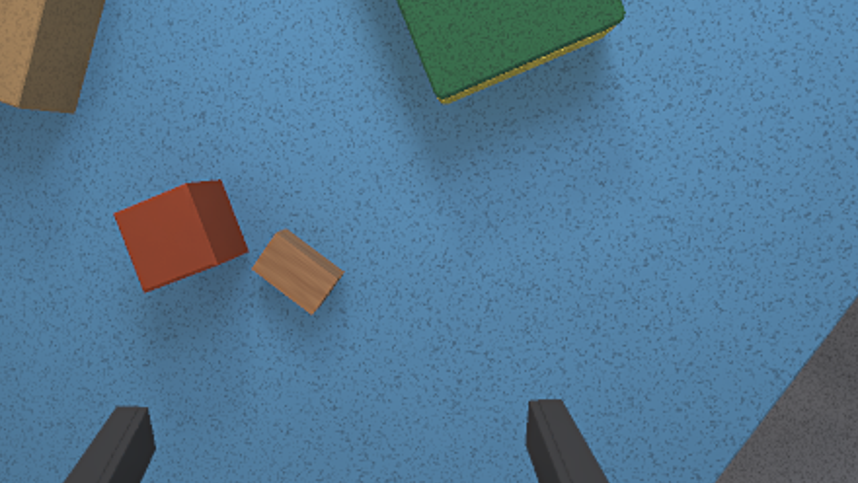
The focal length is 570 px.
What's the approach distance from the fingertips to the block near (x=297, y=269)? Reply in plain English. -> About 4.0 inches along the axis.
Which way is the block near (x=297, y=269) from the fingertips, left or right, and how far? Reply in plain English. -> Should be 0.9 inches to the left.
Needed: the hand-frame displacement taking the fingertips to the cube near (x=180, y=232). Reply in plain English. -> 2.7 inches to the left, 0.5 inches up and 3.6 inches forward to reach the cube near (x=180, y=232).
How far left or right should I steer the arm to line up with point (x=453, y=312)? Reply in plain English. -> Probably 1.7 inches to the right.
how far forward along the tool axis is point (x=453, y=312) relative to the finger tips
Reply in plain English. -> I'd say 3.8 inches.
